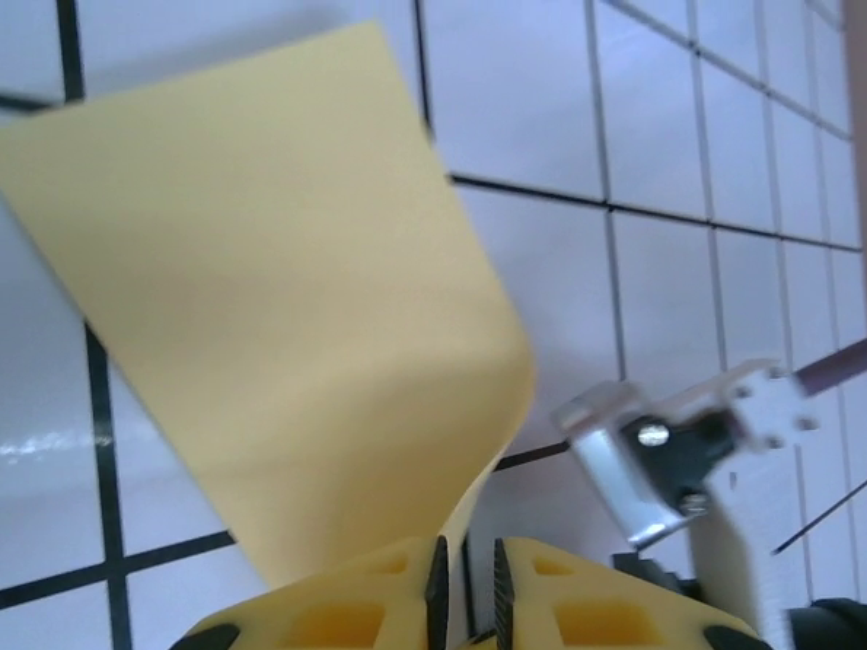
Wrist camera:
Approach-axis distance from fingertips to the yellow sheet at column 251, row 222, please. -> 8.1 cm
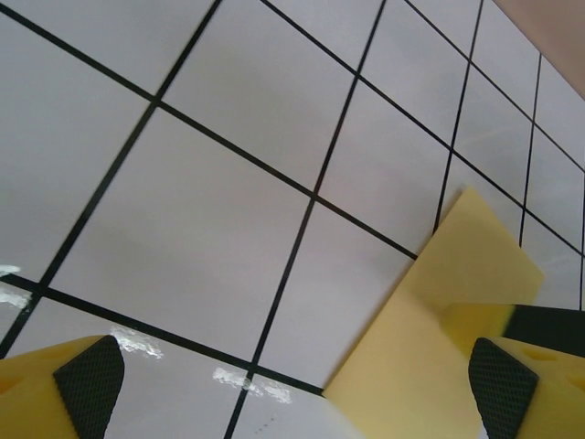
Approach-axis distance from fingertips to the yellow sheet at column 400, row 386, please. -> 8.4 cm
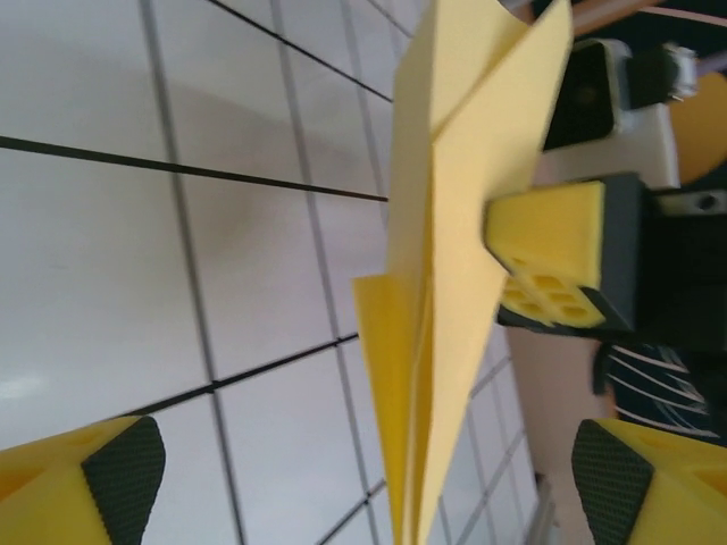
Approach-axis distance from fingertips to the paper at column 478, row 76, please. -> 8.1 cm
